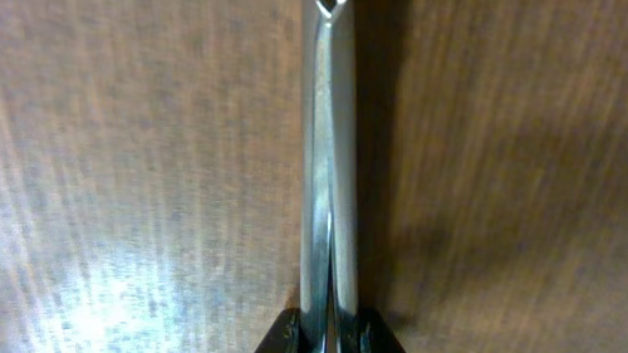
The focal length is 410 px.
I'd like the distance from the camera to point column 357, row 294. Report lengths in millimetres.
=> 86 mm.
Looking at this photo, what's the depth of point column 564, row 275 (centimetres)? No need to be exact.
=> Looks like 9 cm.
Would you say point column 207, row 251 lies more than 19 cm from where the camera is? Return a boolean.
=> False
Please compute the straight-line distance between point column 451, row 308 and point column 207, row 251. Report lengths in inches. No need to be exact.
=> ~2 in
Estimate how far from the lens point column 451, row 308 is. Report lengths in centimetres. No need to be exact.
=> Around 9 cm.
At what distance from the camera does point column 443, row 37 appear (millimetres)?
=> 70 mm.
